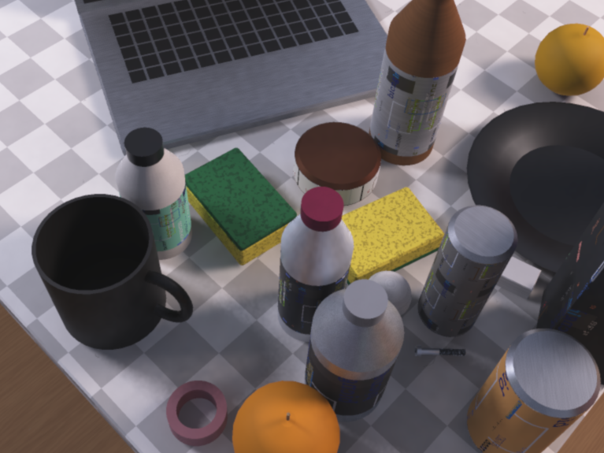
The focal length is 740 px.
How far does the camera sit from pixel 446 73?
653 mm

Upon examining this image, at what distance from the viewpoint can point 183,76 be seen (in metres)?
0.791

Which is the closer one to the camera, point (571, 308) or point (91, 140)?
point (571, 308)

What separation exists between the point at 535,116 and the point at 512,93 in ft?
0.169

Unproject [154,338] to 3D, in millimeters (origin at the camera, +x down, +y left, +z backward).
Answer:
(96, 127, -635)

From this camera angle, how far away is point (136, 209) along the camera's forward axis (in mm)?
587

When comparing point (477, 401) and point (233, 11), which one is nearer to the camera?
point (477, 401)

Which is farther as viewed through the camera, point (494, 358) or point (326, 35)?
point (326, 35)

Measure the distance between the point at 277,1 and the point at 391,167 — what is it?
0.262 metres

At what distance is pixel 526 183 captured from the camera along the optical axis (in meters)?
0.744

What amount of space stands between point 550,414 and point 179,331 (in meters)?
0.313

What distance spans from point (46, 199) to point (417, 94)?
0.365 metres

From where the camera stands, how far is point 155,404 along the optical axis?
0.603 m

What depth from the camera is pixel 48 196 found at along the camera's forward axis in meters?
0.711

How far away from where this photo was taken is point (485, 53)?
85.3 cm

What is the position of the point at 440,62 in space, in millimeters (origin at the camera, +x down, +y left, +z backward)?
(-142, -120, -637)

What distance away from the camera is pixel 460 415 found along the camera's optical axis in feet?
2.003
